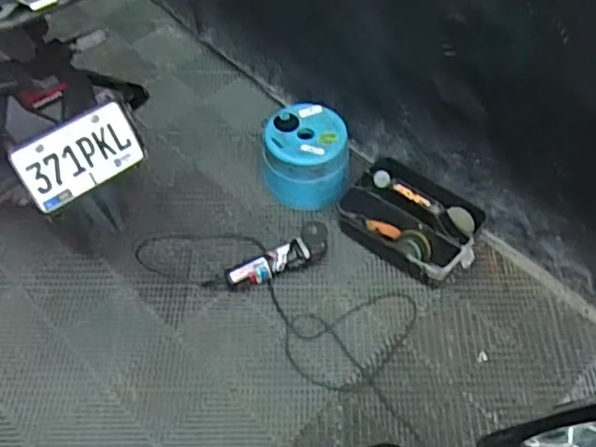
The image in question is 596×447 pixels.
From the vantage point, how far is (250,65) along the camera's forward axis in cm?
211.6

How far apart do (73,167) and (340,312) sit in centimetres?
76.4

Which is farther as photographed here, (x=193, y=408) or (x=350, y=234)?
(x=350, y=234)

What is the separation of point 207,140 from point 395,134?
23.64 inches

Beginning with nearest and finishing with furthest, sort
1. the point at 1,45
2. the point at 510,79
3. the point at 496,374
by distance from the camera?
the point at 1,45 → the point at 510,79 → the point at 496,374

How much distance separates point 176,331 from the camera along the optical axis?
5.353ft

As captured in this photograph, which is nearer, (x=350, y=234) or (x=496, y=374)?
(x=496, y=374)

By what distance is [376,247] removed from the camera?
5.755 feet

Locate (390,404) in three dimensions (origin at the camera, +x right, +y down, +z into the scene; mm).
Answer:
(220, 430, 1533)

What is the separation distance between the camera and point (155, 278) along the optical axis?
1714 mm

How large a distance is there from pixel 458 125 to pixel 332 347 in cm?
66.0

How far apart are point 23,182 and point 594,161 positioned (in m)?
1.166

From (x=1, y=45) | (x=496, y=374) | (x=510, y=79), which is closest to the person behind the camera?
(x=1, y=45)

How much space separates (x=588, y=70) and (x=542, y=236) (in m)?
0.560

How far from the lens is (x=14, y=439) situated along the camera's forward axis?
4.836 ft

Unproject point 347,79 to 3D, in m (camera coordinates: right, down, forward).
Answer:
(0.146, -0.421, 1.885)

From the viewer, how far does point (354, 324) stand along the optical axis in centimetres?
165.7

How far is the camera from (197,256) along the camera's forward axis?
1.755 meters

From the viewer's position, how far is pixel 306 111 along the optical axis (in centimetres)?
183.4

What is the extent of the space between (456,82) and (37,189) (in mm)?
987

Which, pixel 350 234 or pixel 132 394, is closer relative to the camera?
pixel 132 394

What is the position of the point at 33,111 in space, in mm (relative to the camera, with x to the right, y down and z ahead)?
(-491, -209, 1217)

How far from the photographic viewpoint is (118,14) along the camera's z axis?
242.8 centimetres
